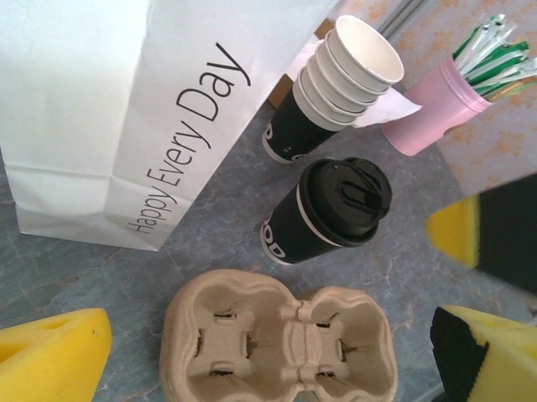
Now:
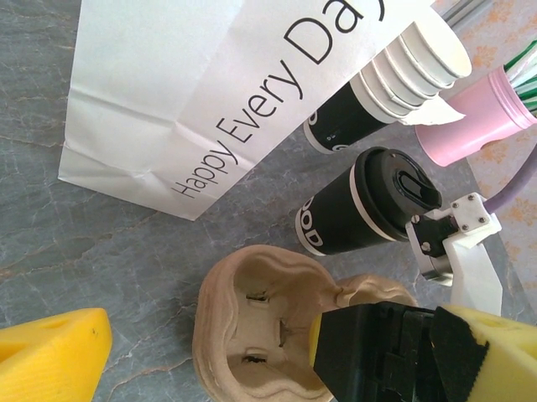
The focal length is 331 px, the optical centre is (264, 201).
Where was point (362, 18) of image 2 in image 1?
[234, 85]
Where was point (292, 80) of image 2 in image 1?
[197, 135]
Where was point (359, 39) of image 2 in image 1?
[238, 100]
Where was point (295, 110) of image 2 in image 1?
[208, 157]
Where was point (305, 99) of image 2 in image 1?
[213, 148]
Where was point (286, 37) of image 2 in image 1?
[178, 103]
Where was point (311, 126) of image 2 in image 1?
[269, 140]
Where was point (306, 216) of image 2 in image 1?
[267, 230]
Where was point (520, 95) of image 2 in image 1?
[471, 81]
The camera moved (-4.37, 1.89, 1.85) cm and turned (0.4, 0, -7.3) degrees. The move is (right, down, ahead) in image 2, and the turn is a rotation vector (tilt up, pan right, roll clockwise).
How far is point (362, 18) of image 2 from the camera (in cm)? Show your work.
In image 1: (234, 85)
Lens distortion: small
Without the rotation = (234, 85) rotated by (-0.4, 0, 7.3) degrees = (249, 85)
Disparity in x = 249 − 362 = -113 px
Pixels from centre = 249 − 264 = -15 px
Depth = (focal length × move right − pixels from centre × move ahead) / disparity = (331 × (-4.37) − (-15) × 1.85) / (-113) = (-1446.47 − (-27.75)) / (-113) = -1418.72 / (-113) = 12.6 cm
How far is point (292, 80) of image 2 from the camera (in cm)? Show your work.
In image 1: (197, 135)
Lens distortion: small
Without the rotation = (197, 135) rotated by (-0.4, 0, 7.3) degrees = (206, 129)
Disparity in x = 206 − 292 = -86 px
Pixels from centre = 206 − 264 = -58 px
Depth = (focal length × move right − pixels from centre × move ahead) / disparity = (331 × (-4.37) − (-58) × 1.85) / (-86) = (-1446.47 − (-107.3)) / (-86) = -1339.17 / (-86) = 15.6 cm
